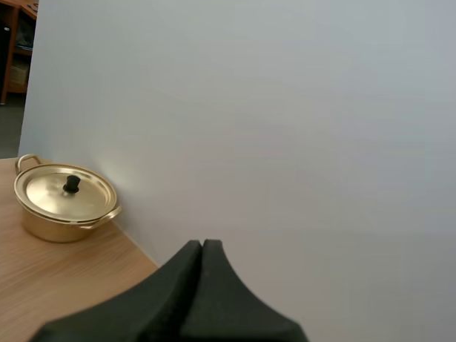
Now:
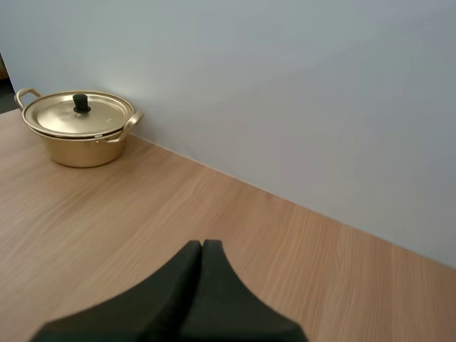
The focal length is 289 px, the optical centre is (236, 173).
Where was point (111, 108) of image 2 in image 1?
[98, 193]
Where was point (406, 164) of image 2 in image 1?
[330, 339]
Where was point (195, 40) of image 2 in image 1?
[187, 170]
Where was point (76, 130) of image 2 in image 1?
[56, 209]
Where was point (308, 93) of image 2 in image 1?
[264, 248]
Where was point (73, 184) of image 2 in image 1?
[31, 257]
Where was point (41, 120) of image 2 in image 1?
[29, 189]
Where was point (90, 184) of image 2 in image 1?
[47, 261]
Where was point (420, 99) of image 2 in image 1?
[349, 290]
